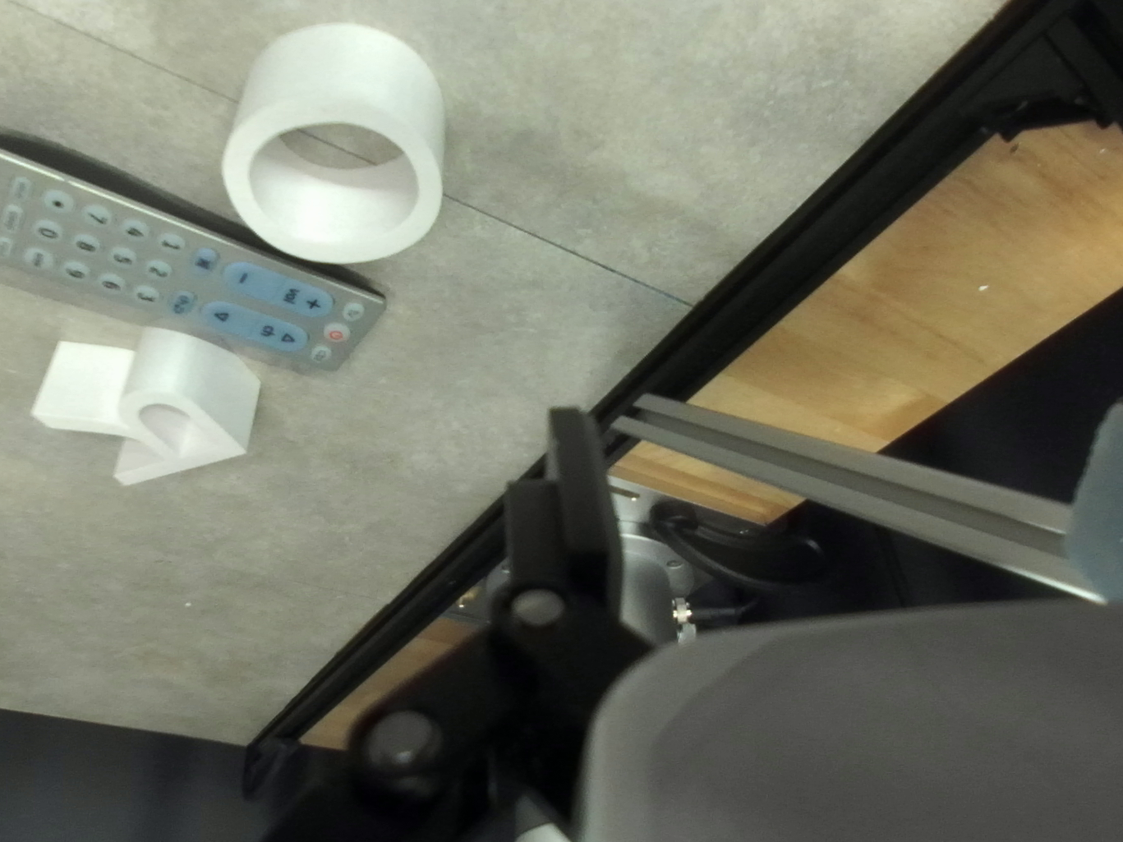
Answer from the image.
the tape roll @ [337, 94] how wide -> I'd say 6.3cm.
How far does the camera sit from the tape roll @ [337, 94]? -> Roughly 24.7cm.
